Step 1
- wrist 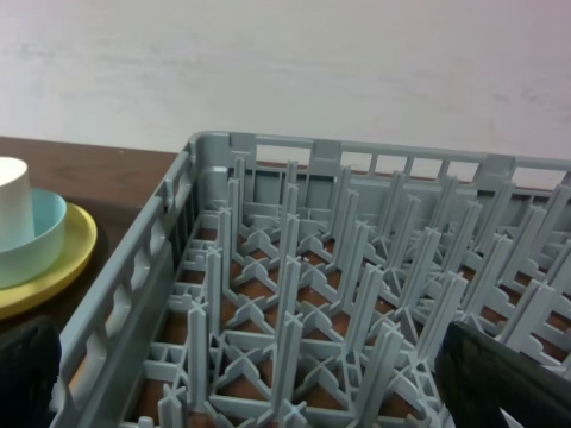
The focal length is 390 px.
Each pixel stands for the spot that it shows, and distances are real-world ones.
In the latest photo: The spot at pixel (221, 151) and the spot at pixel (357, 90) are 233 millimetres apart.
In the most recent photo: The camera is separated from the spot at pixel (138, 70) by 555 millimetres.
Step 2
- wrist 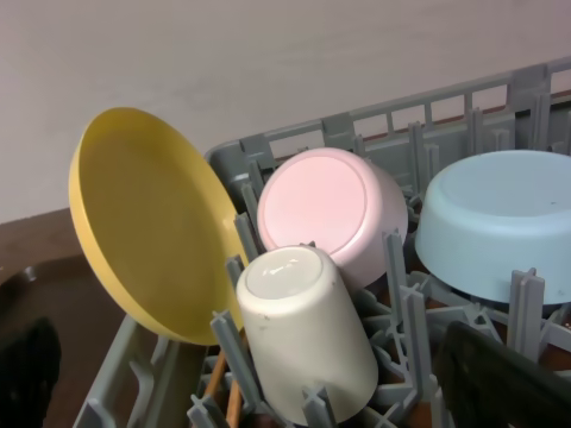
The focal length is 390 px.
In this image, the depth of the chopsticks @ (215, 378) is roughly 263 millimetres.
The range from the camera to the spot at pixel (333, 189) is 286 millimetres.
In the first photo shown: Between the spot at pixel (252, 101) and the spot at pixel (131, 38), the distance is 197 millimetres.
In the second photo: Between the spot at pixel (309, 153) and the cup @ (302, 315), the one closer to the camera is the cup @ (302, 315).
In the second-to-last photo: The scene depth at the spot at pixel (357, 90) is 555 millimetres.
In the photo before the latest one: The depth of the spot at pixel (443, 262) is 380 millimetres.
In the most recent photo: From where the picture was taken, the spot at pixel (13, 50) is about 546 millimetres away.
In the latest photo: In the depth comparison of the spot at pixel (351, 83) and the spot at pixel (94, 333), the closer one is the spot at pixel (94, 333).
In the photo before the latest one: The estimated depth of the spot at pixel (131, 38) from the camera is 533 millimetres.
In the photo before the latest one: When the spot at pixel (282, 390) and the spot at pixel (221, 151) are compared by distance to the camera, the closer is the spot at pixel (282, 390).
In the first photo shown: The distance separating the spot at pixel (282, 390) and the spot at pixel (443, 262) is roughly 217 millimetres.
